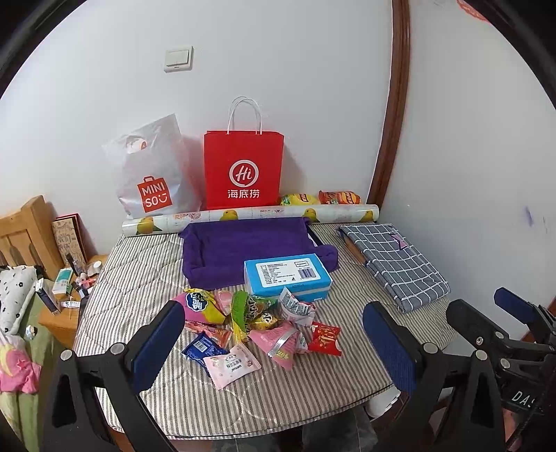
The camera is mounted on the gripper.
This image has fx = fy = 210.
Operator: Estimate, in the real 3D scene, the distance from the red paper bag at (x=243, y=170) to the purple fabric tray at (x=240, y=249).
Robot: 8.9 inches.
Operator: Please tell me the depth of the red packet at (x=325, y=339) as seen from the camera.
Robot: 12.5 inches.
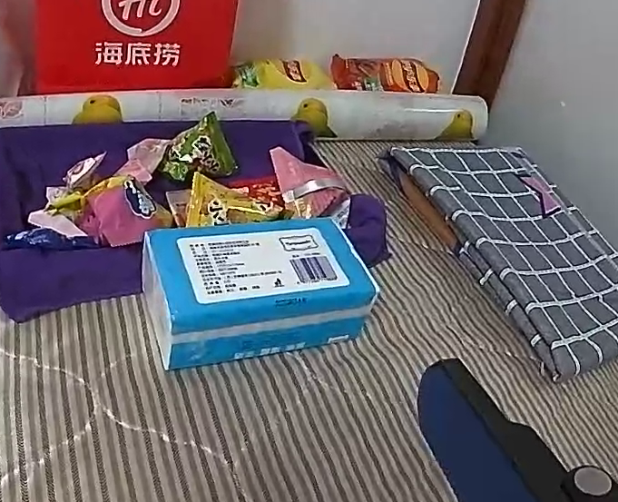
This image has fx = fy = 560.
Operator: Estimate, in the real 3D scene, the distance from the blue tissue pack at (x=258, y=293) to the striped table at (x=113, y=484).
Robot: 6.1 inches.
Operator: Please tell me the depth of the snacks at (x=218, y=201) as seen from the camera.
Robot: 17.6 inches.
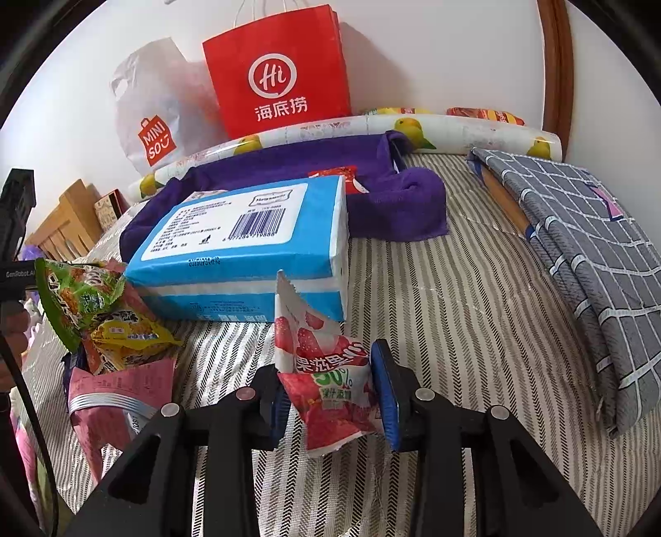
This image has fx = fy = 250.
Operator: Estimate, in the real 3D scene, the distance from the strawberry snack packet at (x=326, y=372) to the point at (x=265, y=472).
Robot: 2.6 inches.
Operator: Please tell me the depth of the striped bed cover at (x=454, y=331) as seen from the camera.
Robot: 5.4 inches.
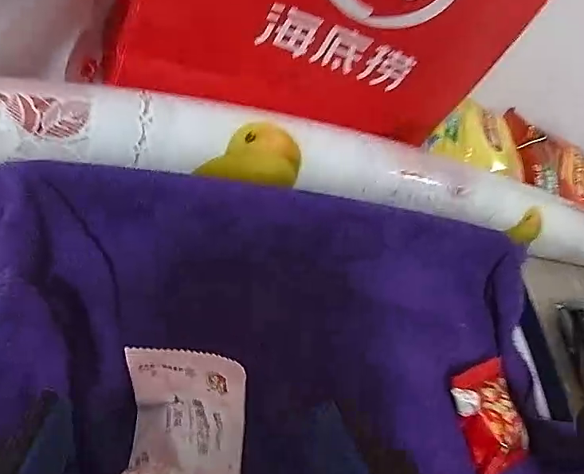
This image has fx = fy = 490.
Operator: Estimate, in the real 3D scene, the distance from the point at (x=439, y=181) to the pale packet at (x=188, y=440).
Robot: 8.5 inches.
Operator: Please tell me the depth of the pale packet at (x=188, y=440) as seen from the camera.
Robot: 6.3 inches.
